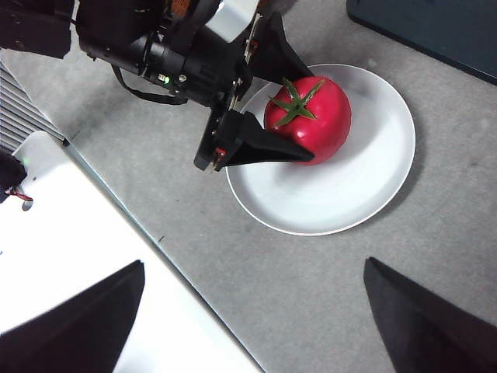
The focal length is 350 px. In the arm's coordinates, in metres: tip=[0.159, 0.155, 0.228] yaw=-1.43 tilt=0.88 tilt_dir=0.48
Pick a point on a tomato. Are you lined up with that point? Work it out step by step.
Tomato: at (309, 116)
Spot straight below the gripper: (343, 319)
Gap right in the picture ~ -0.001 m
Gap up in the picture ~ 0.154 m
Picture right, in the arm's axes = (cos(yaw), sin(yaw)) = (cos(-1.43), sin(-1.43)) = (0.140, -0.990)
Picture up, in the arm's axes = (-sin(yaw), cos(yaw)) = (0.990, 0.140)
Move = gap right * picture right + gap up * picture up = -0.001 * (0.140, -0.990) + 0.154 * (0.990, 0.140) = (0.152, 0.023) m
Goal = tip + move = (0.159, 0.155) + (0.152, 0.023) = (0.311, 0.178) m
Distance to move = sqrt(0.152**2 + 0.023**2) = 0.154 m
Lined up (within 0.02 m)? 0.154 >= 0.02, so no
